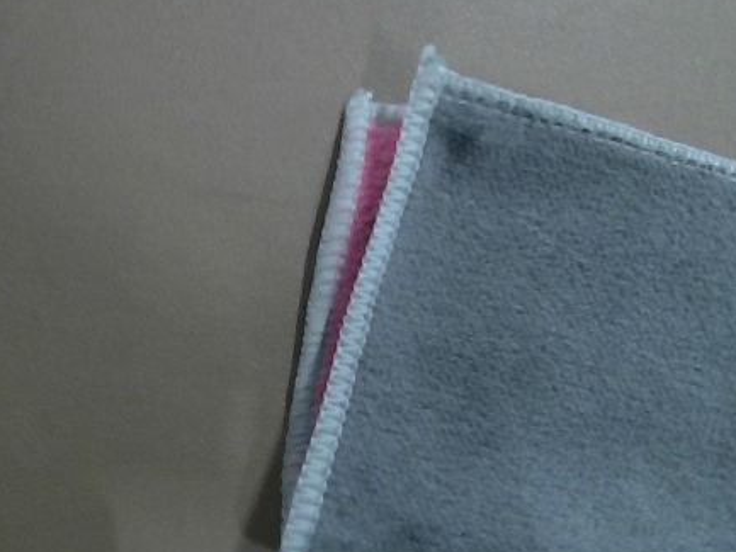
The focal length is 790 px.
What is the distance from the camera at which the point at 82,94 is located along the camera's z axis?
182 mm

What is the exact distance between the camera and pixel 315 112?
7.53 inches

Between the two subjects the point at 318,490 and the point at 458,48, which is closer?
the point at 318,490

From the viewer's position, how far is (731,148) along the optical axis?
0.692 feet

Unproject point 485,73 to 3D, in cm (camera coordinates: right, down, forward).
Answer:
(3.0, -5.1, 19.9)

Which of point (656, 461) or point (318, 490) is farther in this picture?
point (656, 461)

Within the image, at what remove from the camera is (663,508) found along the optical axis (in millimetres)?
198

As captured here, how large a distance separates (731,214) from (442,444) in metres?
0.097

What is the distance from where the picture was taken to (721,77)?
0.694ft

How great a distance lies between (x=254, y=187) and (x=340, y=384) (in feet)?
0.167

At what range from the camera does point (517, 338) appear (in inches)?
7.57

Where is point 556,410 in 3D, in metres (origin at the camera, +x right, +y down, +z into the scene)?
(0.046, 0.033, 0.194)

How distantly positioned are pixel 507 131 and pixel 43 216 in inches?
4.34

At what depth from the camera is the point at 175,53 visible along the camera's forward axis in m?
0.186

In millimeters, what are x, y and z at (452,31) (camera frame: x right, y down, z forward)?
(21, -62, 198)

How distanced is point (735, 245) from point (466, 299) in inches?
2.96

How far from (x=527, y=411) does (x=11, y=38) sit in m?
0.149

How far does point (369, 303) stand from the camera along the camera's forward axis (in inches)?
7.24

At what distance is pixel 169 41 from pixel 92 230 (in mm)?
48

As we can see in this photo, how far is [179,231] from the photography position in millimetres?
184
